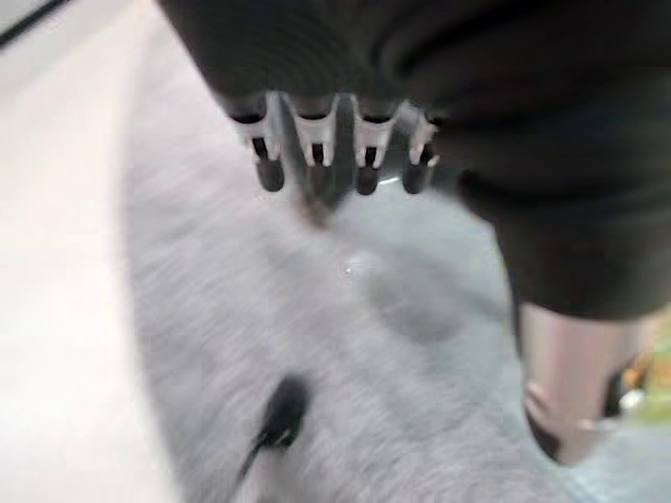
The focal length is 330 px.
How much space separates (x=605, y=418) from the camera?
24.4 centimetres

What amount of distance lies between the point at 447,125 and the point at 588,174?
45mm

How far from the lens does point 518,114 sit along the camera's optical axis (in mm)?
82

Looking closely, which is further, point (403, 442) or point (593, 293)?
point (403, 442)

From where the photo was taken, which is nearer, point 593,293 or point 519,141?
point 519,141

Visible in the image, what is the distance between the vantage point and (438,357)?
61.9cm

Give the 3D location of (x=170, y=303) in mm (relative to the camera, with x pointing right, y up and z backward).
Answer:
(-330, -66, -623)

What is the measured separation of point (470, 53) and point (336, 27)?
0.073 m

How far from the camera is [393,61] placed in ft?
0.292

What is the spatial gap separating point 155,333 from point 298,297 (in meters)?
0.270

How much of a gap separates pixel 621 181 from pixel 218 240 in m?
0.680

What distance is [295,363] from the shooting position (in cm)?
60.2

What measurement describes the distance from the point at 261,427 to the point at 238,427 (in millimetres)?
44

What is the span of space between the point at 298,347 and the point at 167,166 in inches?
20.44

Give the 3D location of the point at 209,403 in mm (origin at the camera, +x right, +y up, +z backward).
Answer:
(-233, -237, -568)

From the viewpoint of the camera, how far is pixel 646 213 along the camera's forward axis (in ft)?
0.372

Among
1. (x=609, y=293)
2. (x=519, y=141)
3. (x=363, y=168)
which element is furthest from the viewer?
(x=363, y=168)

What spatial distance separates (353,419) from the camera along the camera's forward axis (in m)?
0.575

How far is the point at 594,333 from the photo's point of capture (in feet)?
0.607

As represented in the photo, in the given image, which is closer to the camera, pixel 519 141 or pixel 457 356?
pixel 519 141

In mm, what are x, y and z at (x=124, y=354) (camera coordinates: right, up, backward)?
(-393, -154, -583)

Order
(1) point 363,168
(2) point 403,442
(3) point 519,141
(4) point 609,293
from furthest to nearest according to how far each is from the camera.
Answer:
(2) point 403,442 → (1) point 363,168 → (4) point 609,293 → (3) point 519,141

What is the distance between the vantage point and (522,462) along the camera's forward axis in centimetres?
57.2
